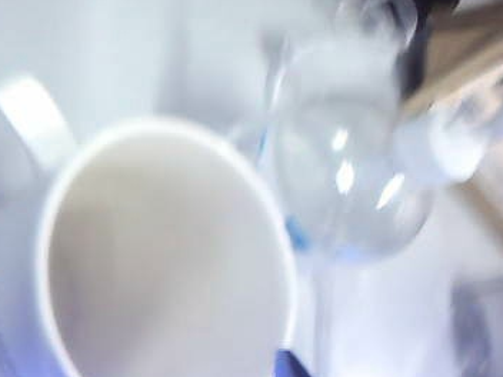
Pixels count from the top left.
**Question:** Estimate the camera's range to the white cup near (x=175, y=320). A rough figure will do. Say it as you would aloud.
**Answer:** two hundred five millimetres

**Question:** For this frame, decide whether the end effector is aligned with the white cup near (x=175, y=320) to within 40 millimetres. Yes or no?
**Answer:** no

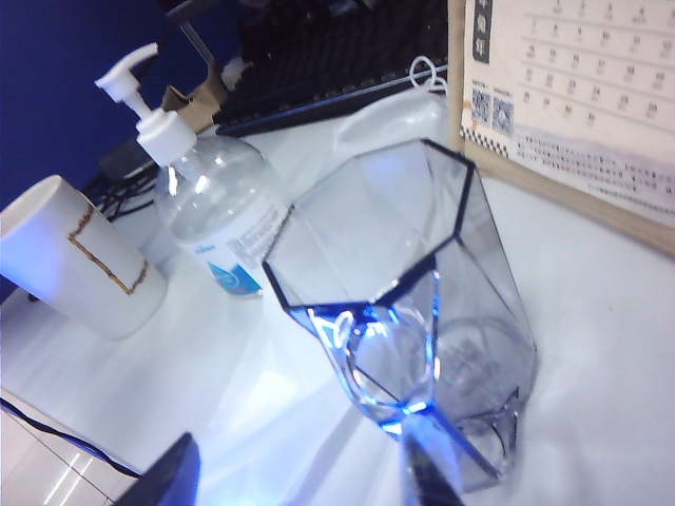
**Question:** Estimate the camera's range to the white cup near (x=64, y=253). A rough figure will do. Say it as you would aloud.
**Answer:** three hundred thirty-nine millimetres

